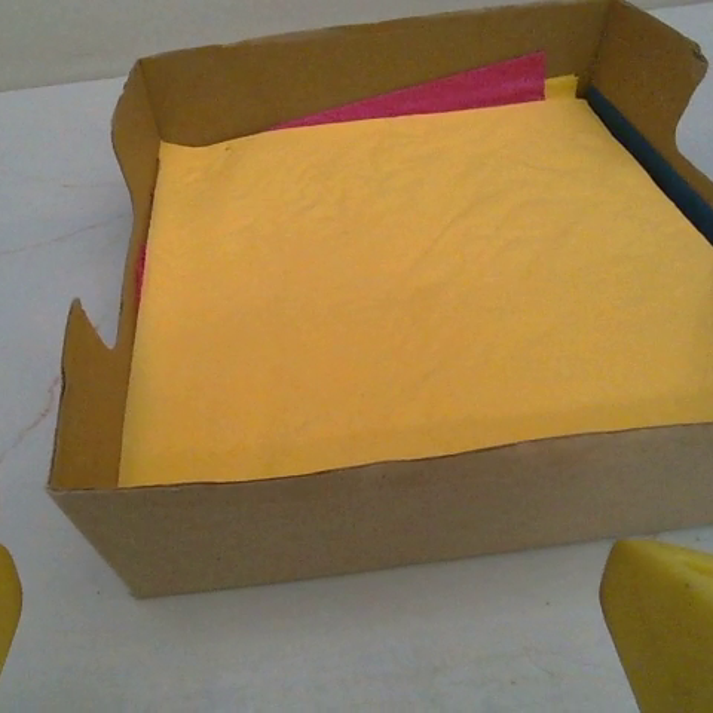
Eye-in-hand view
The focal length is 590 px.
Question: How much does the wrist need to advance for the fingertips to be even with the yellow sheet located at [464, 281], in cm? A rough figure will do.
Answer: 13

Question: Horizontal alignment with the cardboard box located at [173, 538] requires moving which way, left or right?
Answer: left

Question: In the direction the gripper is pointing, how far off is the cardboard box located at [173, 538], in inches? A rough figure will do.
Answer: 1

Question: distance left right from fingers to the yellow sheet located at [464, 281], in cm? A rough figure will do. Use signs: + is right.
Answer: 6

